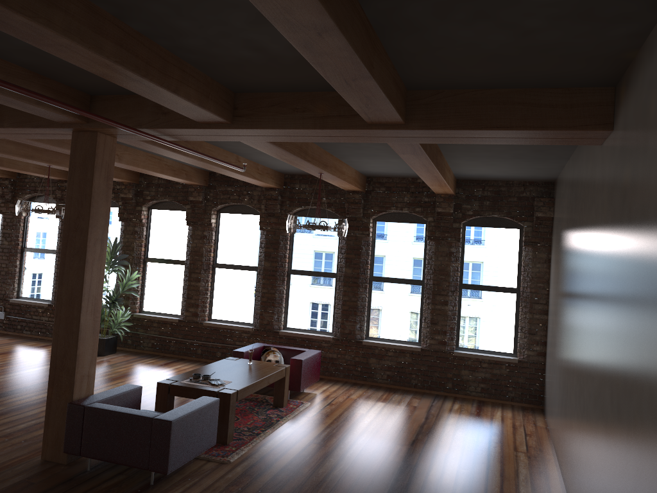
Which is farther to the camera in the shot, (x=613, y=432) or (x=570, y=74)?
(x=570, y=74)

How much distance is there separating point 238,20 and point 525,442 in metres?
5.93

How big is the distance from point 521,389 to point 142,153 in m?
6.67

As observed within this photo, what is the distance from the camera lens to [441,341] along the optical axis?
8.95m

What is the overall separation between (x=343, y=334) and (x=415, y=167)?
3.94m

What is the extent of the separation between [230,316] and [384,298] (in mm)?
2851

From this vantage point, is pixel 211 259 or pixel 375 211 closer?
pixel 375 211

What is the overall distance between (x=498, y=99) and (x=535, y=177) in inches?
176

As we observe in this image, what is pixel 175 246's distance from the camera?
10686 millimetres

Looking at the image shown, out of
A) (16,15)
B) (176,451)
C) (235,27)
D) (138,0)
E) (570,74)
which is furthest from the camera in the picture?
(176,451)

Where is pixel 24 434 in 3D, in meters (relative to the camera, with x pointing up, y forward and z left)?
(-2.22, 5.87, 3.14)

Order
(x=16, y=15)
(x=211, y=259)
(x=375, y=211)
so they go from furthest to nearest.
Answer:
(x=211, y=259) > (x=375, y=211) > (x=16, y=15)

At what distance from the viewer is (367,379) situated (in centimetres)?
924

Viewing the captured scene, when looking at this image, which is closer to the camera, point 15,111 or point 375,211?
point 15,111

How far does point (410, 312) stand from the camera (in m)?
9.29

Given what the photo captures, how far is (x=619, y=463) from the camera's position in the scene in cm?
321

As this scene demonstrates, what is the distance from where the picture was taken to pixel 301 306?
388 inches

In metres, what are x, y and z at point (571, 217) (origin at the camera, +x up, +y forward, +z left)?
(0.02, 6.18, -2.64)

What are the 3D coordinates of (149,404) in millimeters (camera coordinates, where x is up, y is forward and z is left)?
(-2353, 7276, 2296)

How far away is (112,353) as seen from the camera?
400 inches

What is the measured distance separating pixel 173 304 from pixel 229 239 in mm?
1636

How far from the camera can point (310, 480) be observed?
523 centimetres

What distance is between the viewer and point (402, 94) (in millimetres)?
4184
